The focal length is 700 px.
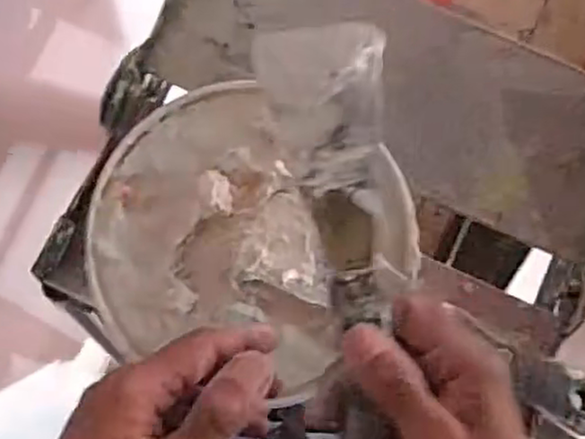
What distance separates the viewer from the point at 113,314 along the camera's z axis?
376 mm

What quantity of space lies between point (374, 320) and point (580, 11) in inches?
87.14

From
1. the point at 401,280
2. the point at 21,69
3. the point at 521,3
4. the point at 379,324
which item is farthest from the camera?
the point at 521,3

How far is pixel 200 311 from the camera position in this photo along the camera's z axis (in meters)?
0.38

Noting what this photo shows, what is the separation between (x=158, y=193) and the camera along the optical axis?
0.39m

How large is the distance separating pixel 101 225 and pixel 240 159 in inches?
3.34

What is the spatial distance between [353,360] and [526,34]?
2.17 m

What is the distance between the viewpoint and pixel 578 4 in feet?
7.21

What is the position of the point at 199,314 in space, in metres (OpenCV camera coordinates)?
(-0.050, 0.051, 0.377)

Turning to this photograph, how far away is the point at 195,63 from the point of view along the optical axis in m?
0.41

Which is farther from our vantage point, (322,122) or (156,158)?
(156,158)

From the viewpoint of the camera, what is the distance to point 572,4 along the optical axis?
220.1 centimetres

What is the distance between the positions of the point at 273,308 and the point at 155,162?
10.6cm

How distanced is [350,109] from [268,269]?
0.10 meters

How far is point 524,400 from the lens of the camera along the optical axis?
1.224 feet

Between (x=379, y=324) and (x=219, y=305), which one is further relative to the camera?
(x=219, y=305)

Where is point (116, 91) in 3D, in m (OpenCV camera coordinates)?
(-0.098, -0.071, 0.386)

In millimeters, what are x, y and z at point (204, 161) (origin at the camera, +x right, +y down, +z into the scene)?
(-51, -34, 400)

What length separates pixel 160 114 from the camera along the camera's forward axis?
396 mm

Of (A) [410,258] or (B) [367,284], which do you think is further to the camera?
(A) [410,258]

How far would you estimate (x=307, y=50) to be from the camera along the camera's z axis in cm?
29.6

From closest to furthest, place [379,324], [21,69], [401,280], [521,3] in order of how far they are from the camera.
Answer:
[379,324] → [401,280] → [21,69] → [521,3]

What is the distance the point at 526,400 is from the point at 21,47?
0.43 m
